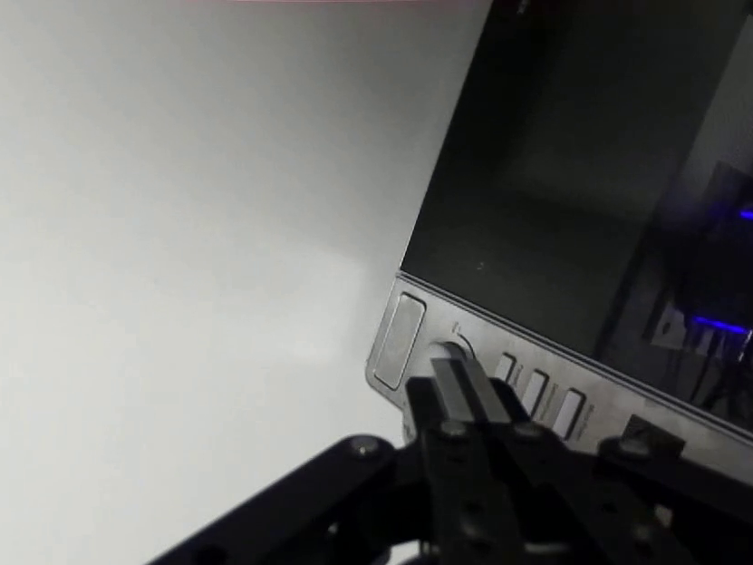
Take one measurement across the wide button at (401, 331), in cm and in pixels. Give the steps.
Actual span ~ 5.8 cm
Edges: (383, 383), (413, 298)
Span in the image = sqrt((413 - 383)**2 + (383 - 298)**2) = 90 px
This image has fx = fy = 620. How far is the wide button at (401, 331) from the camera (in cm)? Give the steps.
Depth = focal length * actual span / span in the image = 620 * 5.8 / 90 = 40.0 cm
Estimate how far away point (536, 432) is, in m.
0.127
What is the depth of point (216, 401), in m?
0.389
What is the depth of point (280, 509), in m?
0.102
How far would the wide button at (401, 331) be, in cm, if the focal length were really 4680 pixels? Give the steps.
Depth = focal length * actual span / span in the image = 4680 * 5.8 / 90 = 301.6 cm
